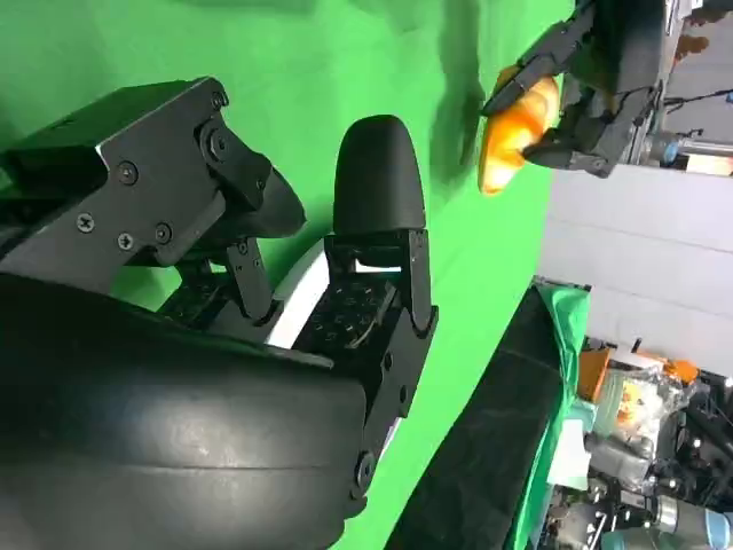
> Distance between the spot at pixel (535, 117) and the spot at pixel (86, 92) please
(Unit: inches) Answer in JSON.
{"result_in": 12.2}
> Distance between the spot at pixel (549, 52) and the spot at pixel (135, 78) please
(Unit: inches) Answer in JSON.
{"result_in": 11.1}
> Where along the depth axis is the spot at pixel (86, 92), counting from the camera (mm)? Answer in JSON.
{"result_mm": 144}
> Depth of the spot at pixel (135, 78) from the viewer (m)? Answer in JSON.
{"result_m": 0.156}
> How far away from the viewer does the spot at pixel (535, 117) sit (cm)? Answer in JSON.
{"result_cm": 34.8}
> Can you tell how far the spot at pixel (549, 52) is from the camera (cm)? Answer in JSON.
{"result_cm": 31.8}
